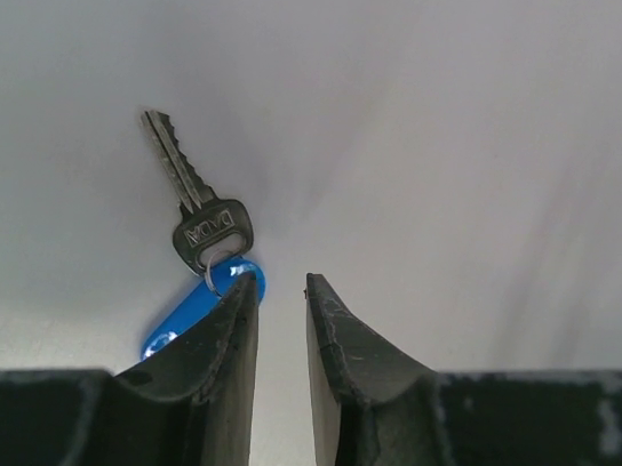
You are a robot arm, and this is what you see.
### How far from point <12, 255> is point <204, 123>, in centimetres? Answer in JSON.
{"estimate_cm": 6.3}

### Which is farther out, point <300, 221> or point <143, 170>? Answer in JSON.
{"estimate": "point <300, 221>"}

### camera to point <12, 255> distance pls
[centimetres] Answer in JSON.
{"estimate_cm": 12.5}

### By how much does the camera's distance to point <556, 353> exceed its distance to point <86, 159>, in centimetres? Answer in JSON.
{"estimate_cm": 13.8}

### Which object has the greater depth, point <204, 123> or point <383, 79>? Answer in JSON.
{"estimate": "point <383, 79>"}

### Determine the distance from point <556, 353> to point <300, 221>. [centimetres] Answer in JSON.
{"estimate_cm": 18.0}

